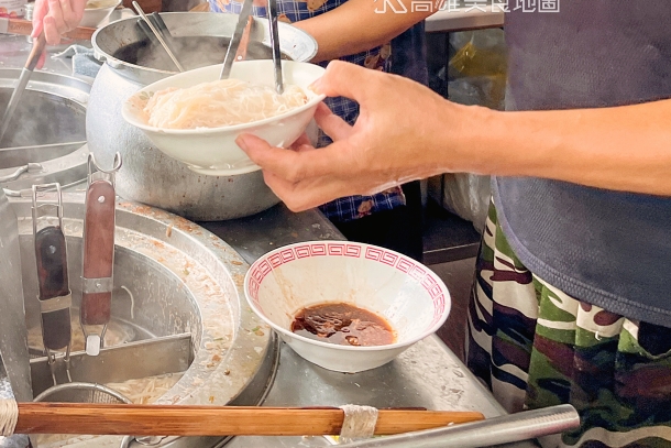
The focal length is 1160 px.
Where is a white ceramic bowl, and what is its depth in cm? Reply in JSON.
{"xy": [223, 140], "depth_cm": 95.7}
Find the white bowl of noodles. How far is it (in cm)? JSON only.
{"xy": [226, 109], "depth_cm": 100.7}
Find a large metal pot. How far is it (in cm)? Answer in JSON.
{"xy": [153, 67], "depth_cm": 122.0}
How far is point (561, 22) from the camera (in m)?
1.109
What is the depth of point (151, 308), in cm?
116.0
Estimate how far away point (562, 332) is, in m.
1.156
